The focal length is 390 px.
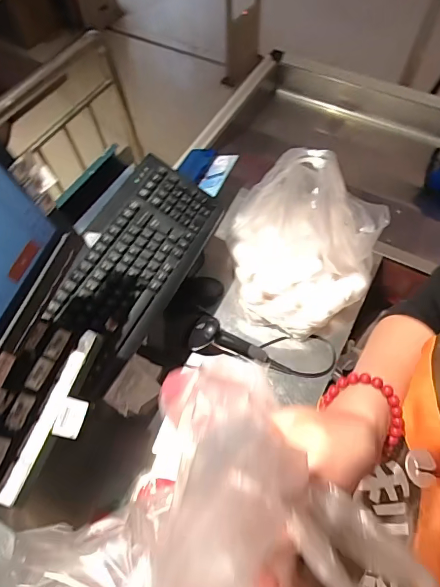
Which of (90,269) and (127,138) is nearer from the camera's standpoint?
(90,269)

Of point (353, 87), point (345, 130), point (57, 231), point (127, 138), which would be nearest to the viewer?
point (57, 231)

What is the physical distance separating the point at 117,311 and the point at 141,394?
188 millimetres

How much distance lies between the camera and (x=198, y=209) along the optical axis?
67.3cm

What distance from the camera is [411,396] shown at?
0.281 meters

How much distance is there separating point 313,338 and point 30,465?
519 millimetres

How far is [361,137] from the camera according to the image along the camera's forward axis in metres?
1.245

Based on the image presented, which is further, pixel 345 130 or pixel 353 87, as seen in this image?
pixel 345 130

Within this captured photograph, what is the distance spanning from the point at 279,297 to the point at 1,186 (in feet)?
1.522

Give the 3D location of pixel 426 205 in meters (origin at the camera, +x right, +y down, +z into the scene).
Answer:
(0.563, -0.239, 1.069)

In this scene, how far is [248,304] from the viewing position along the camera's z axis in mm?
729

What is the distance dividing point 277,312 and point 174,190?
0.931 feet

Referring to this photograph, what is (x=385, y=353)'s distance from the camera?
1.113 feet

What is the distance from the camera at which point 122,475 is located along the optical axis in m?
0.730

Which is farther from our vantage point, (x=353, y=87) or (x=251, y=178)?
(x=251, y=178)

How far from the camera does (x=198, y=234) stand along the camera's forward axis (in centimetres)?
65.7

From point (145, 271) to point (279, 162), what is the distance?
11.22 inches

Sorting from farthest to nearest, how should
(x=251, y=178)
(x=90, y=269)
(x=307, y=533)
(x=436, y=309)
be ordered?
(x=251, y=178), (x=90, y=269), (x=436, y=309), (x=307, y=533)

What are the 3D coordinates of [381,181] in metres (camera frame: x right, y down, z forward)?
(0.537, -0.372, 1.304)

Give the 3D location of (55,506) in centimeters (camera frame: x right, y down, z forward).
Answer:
(-28.1, 36.2, 66.8)

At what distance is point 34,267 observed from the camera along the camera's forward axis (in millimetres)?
409

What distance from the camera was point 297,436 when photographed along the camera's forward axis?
0.193m

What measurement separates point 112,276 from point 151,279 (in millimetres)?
59
